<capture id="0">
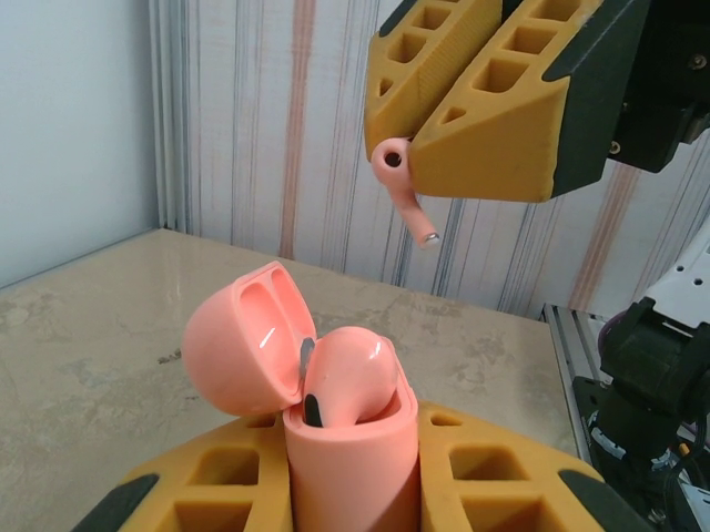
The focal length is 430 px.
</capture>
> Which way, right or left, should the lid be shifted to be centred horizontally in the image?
right
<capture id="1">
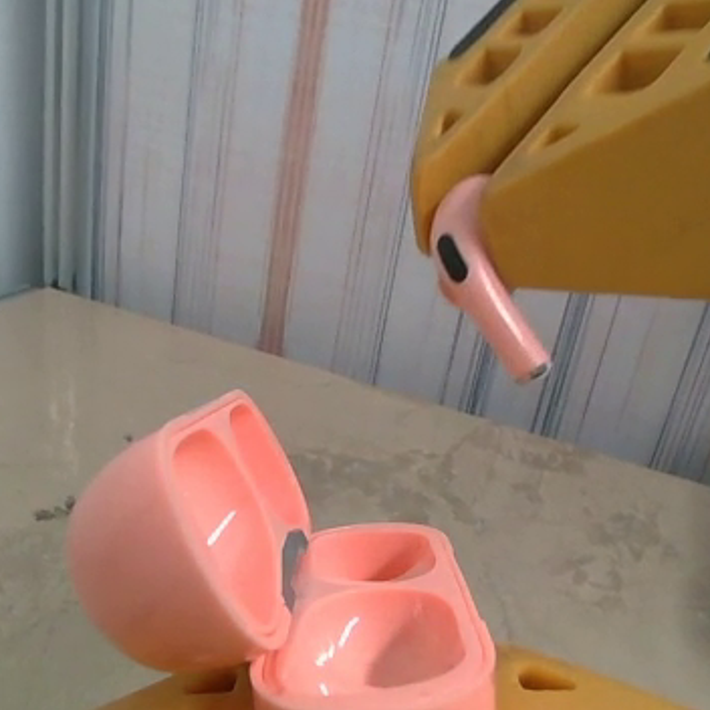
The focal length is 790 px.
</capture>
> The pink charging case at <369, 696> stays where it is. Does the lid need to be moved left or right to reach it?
right
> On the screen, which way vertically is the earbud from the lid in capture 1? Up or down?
up
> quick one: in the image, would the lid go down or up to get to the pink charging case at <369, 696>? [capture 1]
down
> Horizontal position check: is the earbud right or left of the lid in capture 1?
right
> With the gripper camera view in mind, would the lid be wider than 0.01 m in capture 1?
yes
